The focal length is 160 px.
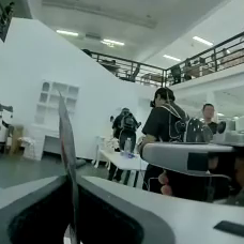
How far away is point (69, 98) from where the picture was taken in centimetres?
418.5

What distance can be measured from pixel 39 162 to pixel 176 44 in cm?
910.8

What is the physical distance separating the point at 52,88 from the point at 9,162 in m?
2.206

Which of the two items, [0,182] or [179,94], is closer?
[0,182]

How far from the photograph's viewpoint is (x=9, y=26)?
367.6cm

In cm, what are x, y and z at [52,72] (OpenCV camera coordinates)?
(-184.8, -136.7, 401.0)

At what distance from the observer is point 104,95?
4715mm

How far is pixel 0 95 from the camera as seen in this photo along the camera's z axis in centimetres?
348.4

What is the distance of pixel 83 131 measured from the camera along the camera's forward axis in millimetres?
4375

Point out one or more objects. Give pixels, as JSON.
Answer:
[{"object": "thin flat tea bag", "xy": [68, 149]}]

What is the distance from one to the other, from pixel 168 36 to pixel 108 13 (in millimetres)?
3334

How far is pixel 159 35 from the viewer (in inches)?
325.42

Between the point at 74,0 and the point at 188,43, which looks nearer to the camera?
the point at 74,0

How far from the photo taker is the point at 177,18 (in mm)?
6764

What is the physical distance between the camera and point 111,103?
4.850 m

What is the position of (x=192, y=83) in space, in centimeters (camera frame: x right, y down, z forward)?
(235.8, -118.9, 541.0)

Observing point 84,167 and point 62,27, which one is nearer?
point 84,167

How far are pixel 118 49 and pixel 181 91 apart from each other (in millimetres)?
5877
